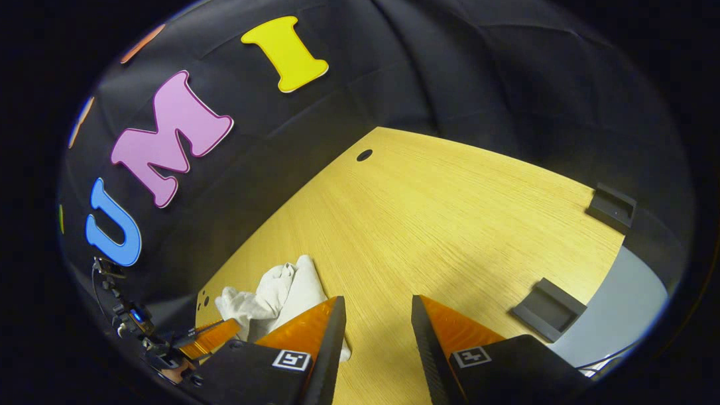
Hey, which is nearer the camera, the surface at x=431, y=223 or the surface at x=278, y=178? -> the surface at x=431, y=223
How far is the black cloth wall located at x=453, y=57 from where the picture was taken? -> roughly 452 mm
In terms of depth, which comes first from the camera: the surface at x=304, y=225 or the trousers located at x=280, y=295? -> the trousers located at x=280, y=295
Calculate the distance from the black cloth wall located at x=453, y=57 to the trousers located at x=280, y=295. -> roughly 831 mm
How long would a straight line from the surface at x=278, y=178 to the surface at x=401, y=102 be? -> roughly 518 mm
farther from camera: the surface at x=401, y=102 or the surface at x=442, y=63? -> the surface at x=401, y=102
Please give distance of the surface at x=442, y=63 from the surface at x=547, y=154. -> roughly 476 mm
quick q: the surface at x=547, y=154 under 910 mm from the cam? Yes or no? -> yes
